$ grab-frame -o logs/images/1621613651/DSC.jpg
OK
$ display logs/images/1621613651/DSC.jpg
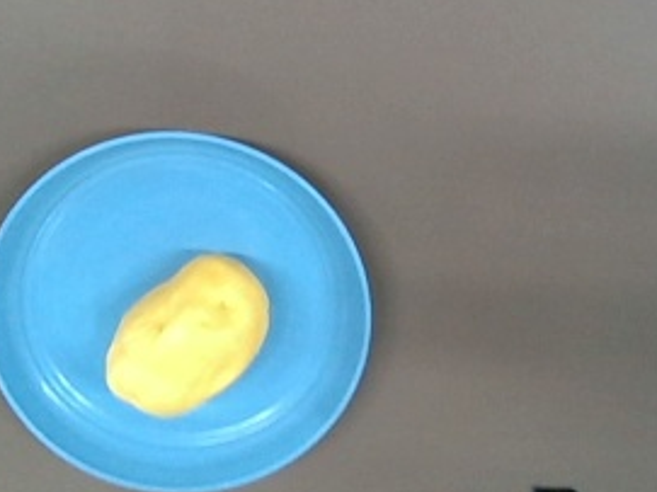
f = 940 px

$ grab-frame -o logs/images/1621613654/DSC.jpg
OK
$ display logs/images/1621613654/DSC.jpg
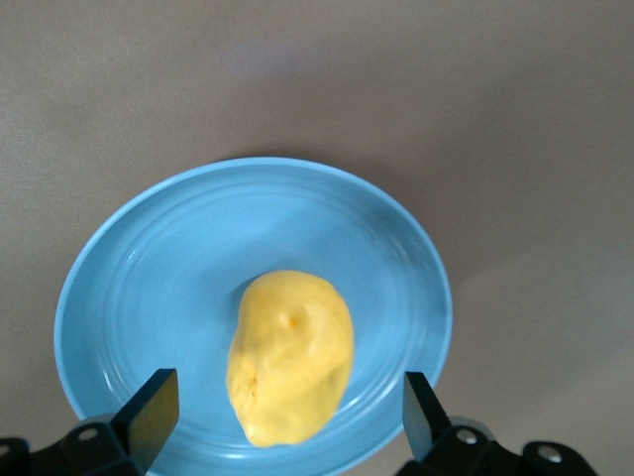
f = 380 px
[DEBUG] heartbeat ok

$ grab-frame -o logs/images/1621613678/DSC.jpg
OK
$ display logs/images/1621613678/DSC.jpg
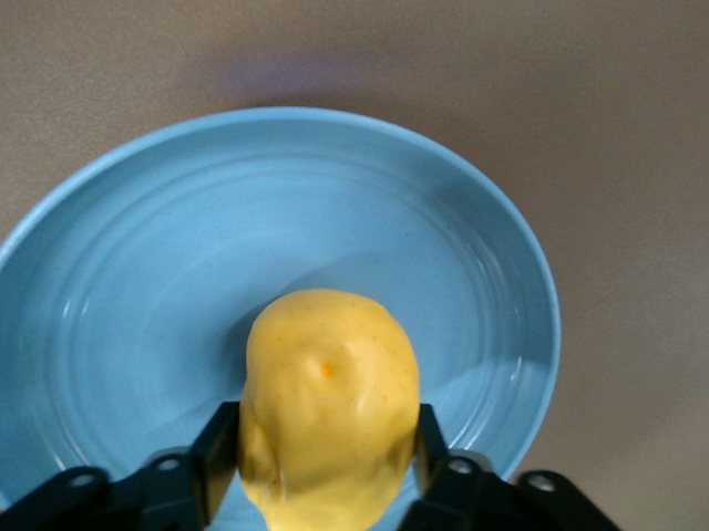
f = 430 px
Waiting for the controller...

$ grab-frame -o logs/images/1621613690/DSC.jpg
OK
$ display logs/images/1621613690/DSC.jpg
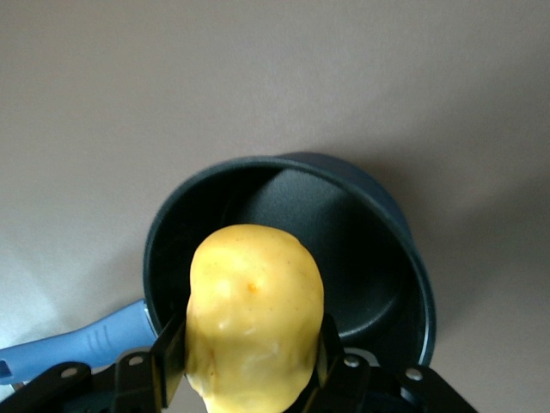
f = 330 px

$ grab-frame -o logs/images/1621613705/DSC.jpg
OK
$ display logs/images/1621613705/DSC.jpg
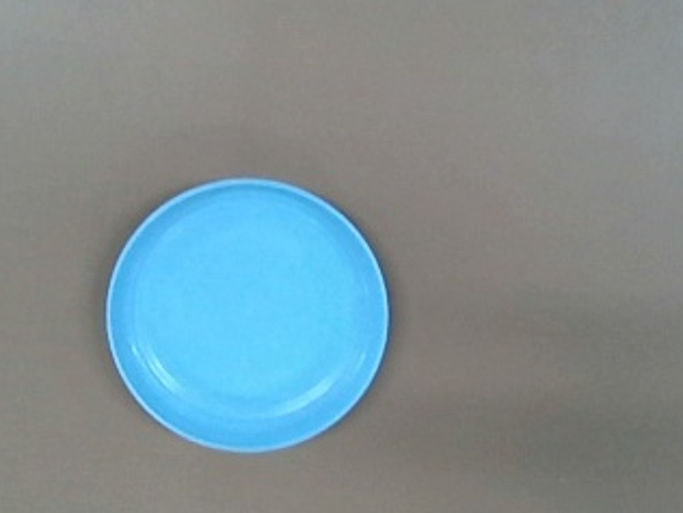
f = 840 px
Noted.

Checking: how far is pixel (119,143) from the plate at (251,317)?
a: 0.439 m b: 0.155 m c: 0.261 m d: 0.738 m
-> b
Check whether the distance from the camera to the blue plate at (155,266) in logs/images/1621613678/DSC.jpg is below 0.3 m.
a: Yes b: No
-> a
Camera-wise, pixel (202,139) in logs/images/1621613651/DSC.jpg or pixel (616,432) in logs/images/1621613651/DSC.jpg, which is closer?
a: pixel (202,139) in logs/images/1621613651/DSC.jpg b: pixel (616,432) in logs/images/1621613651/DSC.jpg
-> a
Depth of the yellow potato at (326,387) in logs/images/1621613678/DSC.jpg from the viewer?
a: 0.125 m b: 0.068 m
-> a
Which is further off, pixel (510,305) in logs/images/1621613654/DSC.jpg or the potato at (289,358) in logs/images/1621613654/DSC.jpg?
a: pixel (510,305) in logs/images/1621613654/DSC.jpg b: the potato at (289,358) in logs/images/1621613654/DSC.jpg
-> a
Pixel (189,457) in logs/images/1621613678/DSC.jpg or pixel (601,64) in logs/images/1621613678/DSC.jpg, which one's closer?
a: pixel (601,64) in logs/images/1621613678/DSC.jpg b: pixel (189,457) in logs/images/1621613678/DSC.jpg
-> b
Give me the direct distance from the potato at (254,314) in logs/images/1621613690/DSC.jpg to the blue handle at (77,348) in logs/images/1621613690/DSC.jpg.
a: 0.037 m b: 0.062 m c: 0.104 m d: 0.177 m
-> d
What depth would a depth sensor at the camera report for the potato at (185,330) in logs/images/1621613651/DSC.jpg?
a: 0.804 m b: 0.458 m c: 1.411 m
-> b
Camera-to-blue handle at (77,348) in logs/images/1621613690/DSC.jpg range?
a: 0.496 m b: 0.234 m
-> b
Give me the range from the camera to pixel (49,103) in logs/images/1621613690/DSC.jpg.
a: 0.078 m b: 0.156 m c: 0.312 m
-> c
